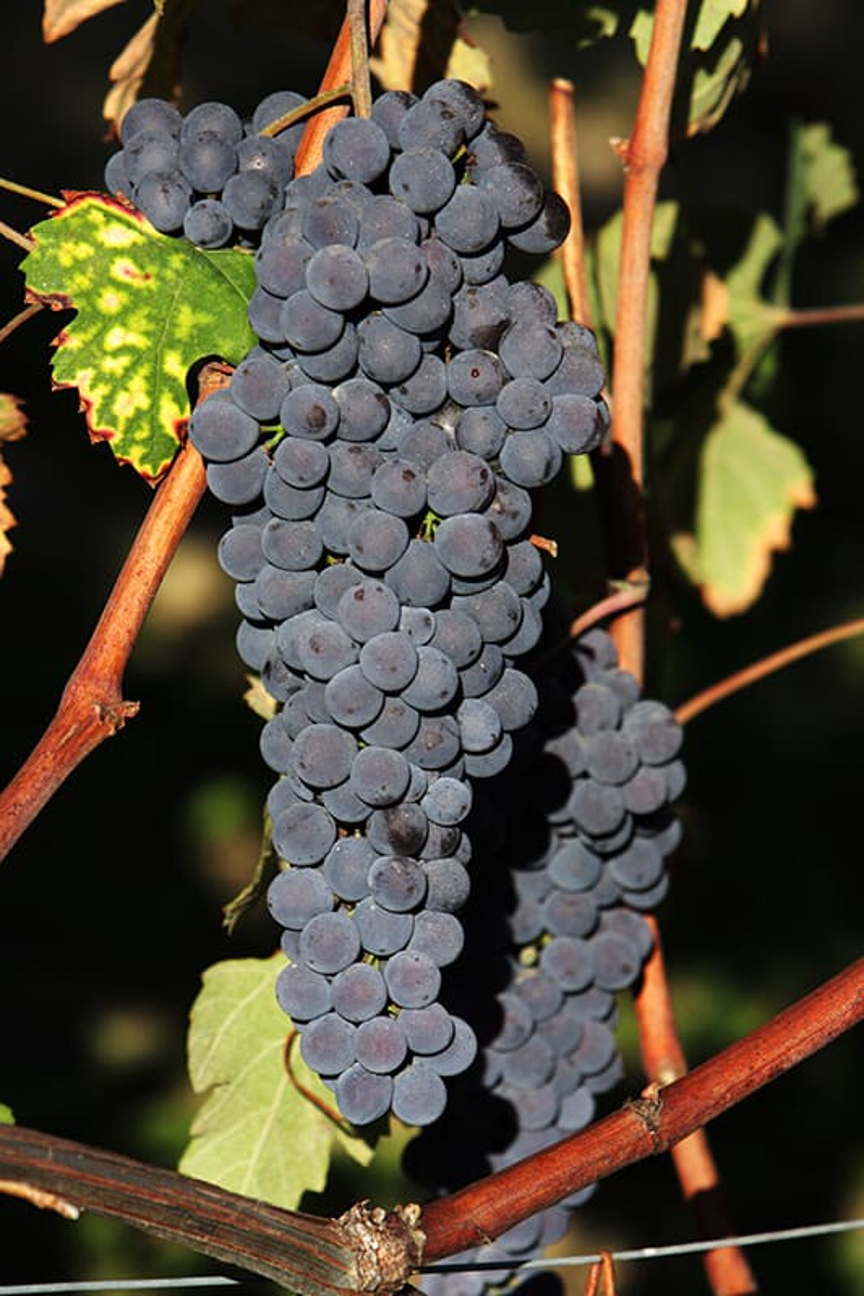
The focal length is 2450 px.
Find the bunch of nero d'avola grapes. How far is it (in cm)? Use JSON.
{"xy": [397, 559], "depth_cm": 57.0}
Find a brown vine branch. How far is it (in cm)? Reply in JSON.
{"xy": [645, 1121], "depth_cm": 58.7}
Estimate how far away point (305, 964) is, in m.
0.58
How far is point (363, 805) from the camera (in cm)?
57.7
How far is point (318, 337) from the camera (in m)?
0.56
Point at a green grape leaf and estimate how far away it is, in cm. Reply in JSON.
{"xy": [135, 319], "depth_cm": 59.2}
